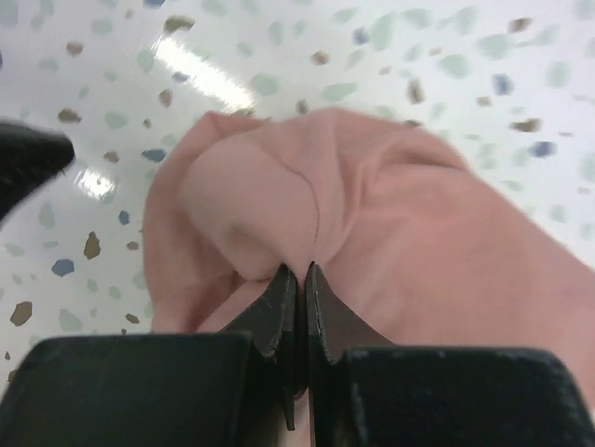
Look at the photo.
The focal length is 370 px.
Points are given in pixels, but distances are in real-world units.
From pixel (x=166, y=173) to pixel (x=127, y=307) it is 4.1 inches.
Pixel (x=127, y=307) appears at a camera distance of 10.4 inches.
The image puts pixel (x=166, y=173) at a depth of 9.4 inches.
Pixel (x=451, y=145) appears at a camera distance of 10.4 inches.
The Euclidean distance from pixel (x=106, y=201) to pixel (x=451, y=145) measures 9.8 inches.
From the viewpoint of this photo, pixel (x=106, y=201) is 10.0 inches away.
